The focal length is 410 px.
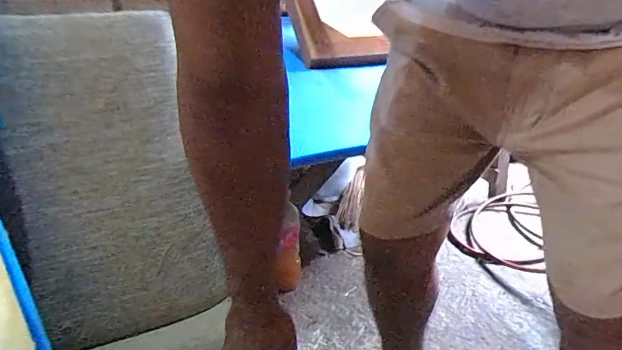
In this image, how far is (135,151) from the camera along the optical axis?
1.983 ft

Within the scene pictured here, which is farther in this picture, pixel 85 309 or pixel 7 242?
pixel 85 309

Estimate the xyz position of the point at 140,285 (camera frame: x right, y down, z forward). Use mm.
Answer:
(-291, 190, 700)

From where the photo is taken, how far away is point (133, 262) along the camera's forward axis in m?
0.676

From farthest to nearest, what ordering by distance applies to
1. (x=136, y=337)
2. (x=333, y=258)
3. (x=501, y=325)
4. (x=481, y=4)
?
(x=333, y=258) > (x=501, y=325) > (x=136, y=337) > (x=481, y=4)

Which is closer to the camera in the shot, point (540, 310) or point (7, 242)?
point (7, 242)

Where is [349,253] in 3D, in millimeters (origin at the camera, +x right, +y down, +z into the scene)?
(107, 217, 1105)

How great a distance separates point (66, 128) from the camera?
0.565 meters

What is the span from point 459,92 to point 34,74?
0.523 m

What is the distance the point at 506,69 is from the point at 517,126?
0.195 ft

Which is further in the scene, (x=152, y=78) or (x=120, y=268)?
(x=120, y=268)

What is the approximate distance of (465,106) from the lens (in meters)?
0.444

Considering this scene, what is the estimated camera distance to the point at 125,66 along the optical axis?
0.570 meters

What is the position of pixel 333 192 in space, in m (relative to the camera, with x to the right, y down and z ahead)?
(0.076, 0.061, 1.344)

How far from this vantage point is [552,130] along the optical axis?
39.7cm

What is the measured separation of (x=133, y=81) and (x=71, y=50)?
0.256 ft

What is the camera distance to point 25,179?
1.794ft

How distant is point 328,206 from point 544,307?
665 millimetres

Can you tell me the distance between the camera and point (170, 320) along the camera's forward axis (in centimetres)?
75.6

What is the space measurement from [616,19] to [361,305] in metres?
0.772

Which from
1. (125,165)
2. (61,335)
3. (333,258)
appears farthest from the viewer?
(333,258)

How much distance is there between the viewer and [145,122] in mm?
603

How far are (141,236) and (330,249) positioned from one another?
1.891ft
